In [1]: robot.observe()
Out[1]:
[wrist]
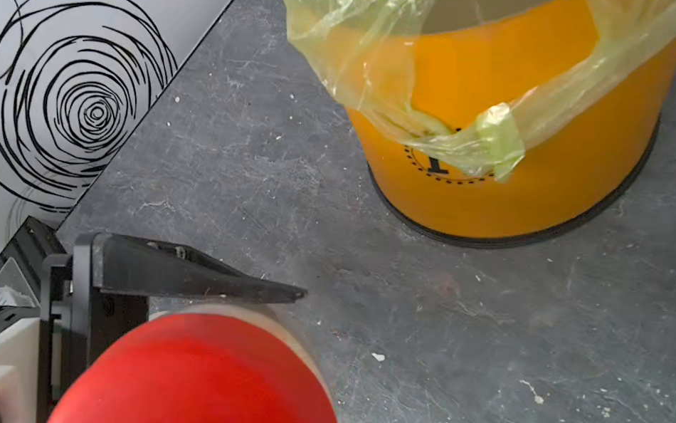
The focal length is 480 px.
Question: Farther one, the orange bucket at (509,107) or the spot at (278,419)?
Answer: orange bucket at (509,107)

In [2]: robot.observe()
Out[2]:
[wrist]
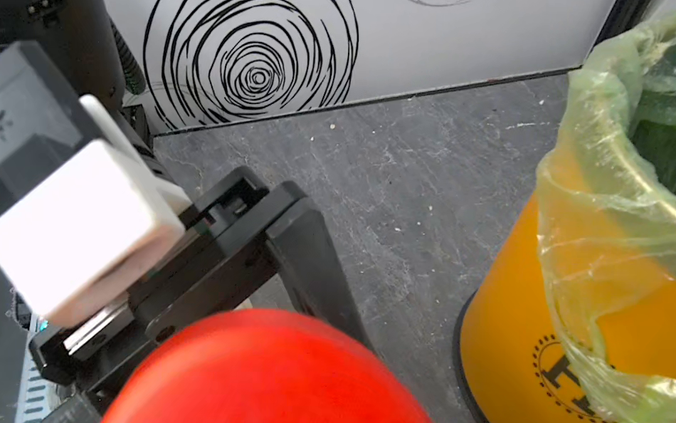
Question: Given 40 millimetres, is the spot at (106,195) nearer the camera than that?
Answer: No.

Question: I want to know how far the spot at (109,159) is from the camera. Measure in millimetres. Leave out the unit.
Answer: 85

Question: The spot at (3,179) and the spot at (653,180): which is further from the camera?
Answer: spot at (653,180)

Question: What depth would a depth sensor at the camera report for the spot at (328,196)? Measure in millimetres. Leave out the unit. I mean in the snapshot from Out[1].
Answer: 519

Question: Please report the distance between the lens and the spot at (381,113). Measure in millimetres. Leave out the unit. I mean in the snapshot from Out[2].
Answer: 728

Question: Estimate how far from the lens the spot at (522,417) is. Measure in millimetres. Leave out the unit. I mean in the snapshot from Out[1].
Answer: 384

